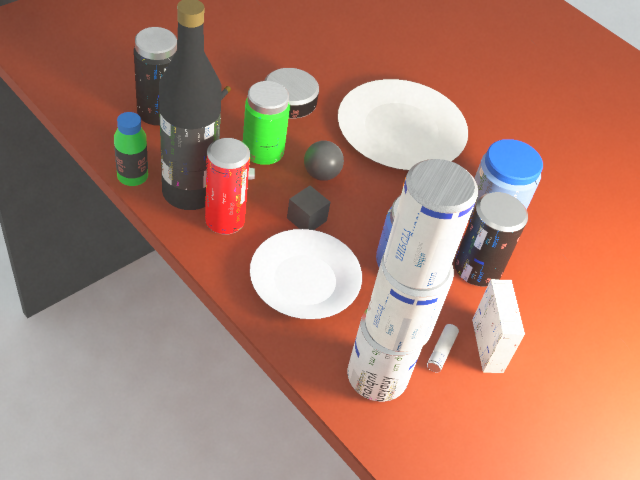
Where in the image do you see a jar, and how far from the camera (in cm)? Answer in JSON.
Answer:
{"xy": [151, 69], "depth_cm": 117.0}

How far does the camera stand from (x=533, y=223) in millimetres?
1224

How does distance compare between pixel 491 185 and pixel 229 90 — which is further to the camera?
pixel 229 90

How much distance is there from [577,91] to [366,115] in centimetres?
37.9

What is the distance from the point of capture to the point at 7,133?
157.7 cm

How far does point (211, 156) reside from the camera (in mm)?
1046

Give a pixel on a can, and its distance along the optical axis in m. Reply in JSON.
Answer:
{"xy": [490, 238], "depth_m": 1.060}

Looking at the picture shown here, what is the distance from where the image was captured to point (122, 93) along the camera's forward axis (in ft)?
4.242

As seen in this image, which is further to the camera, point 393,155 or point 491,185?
point 393,155

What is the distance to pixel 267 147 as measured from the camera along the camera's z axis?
1.199 m

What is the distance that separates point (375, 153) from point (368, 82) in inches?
6.14

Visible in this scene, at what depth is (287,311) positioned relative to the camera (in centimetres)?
105.3

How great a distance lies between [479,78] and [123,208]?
2.072 feet

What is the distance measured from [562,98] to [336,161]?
1.495ft

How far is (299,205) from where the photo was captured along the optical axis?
44.81 inches

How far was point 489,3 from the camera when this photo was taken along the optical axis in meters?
1.564

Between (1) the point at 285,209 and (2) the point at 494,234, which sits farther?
(1) the point at 285,209

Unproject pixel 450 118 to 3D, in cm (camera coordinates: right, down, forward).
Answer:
(20.3, -18.9, 132.9)

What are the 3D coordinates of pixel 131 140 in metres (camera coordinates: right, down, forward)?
(-0.246, -0.130, 1.117)
